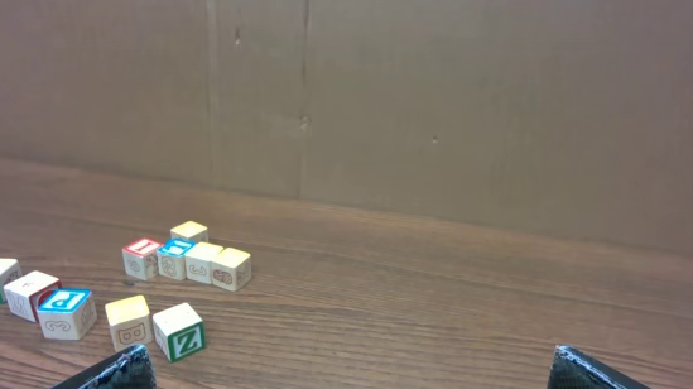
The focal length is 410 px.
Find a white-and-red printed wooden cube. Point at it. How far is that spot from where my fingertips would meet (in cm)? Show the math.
Where the fingertips would meet: at (347, 368), depth ~ 9.5 cm
White-and-red printed wooden cube: at (140, 258), depth ~ 41.5 cm
Forward = object depth - fingertip depth = 41.5 - 9.5 = 32.0 cm
Right of the fingertips ~ -21.1 cm
Down from the fingertips ~ 0.6 cm
Distance = sqrt(forward**2 + right**2 + down**2) = sqrt(32.0**2 + (-21.1)**2 + 0.6**2) = 38.3 cm
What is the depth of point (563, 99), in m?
0.529
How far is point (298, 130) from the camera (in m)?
0.607
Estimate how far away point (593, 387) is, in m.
0.077
